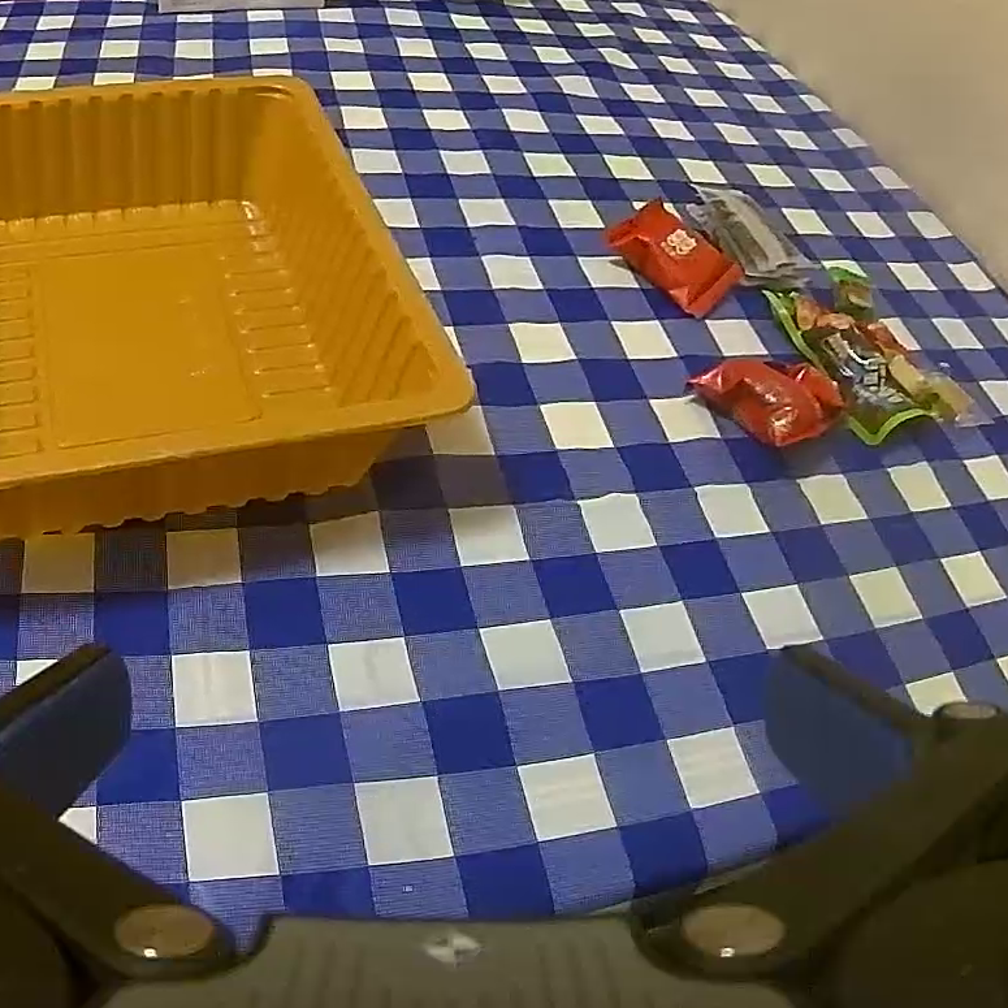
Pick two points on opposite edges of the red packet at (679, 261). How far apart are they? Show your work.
Physical size ≈ 6.7 cm
Edges: (627, 219), (723, 297)
Apparent size = sqrt((723 - 627)^2 + (297 - 219)^2) = 124 px
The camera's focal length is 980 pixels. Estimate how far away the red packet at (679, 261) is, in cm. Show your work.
Depth = focal length * physical size / apparent size = 980 * 6.7 / 124 = 53.0 cm
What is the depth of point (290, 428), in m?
0.320
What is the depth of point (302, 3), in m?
0.711
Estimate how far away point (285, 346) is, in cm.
44.1
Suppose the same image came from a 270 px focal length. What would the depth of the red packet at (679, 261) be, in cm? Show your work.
Depth = focal length * physical size / apparent size = 270 * 6.7 / 124 = 14.6 cm
